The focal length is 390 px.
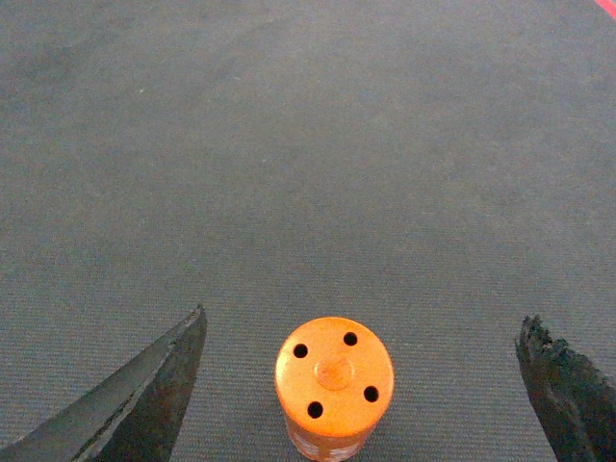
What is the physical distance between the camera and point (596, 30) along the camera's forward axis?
581mm

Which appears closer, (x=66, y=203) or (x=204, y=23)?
(x=66, y=203)

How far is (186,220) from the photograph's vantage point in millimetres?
306

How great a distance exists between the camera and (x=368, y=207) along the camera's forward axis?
317mm

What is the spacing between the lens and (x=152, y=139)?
0.379m

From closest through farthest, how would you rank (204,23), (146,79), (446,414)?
(446,414)
(146,79)
(204,23)

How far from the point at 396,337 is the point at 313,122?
9.77 inches

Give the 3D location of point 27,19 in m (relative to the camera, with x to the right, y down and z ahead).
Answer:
(-0.428, -0.329, 0.574)

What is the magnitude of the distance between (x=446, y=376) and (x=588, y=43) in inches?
22.75

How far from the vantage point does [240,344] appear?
238mm

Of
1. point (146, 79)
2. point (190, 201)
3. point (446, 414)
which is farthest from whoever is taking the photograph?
point (146, 79)

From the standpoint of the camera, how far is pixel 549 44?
0.546 m

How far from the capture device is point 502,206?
1.059 feet

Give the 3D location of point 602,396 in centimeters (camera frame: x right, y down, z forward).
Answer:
(5.4, 2.9, 7.3)

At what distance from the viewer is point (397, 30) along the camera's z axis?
1.875 ft

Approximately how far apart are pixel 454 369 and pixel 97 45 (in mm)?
586

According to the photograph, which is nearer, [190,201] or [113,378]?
[113,378]

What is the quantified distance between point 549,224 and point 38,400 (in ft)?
1.212

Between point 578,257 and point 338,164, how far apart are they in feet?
0.675

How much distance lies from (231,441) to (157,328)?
0.281ft

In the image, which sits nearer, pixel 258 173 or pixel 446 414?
pixel 446 414

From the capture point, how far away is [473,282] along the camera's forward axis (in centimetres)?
27.1

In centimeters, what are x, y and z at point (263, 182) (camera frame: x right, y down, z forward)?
(-4.5, -5.0, 33.7)
